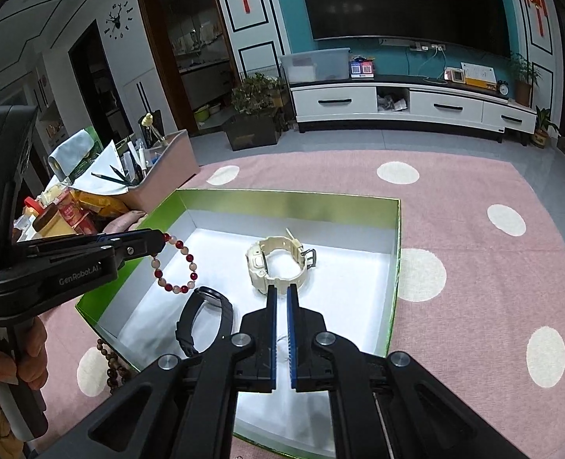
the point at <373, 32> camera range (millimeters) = 1232
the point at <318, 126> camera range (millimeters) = 1689
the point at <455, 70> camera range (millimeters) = 1172
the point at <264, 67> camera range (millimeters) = 1683
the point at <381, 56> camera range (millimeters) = 1389
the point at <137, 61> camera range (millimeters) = 1791
